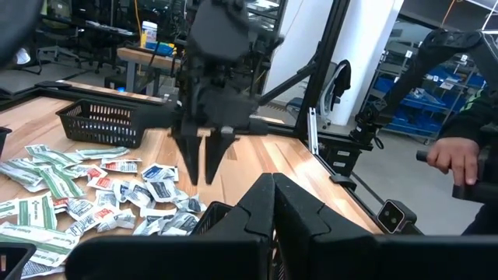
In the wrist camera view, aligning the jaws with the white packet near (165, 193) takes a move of 0.14 metres to the left and 0.14 metres down.
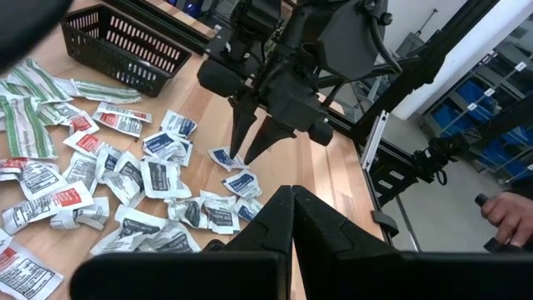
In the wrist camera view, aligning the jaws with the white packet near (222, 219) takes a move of 0.06 metres to the left and 0.12 metres down.
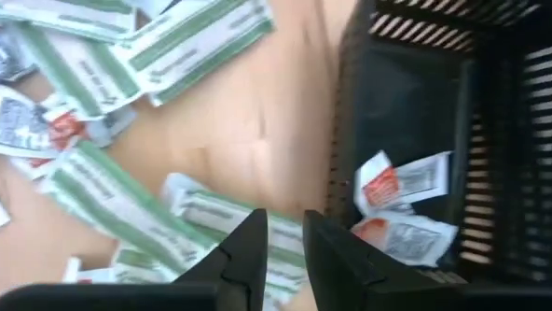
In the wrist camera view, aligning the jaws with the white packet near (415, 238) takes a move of 0.07 metres to the right and 0.04 metres down.
